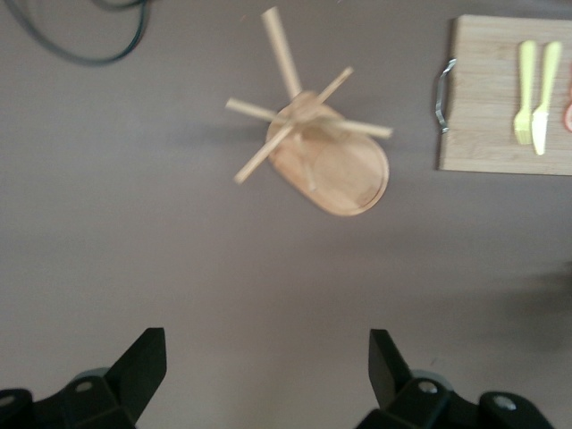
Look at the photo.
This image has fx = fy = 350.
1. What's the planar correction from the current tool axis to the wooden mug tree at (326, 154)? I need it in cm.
7.1 to the right, then 13.1 up
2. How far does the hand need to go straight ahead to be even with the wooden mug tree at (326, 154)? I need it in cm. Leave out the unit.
41.6
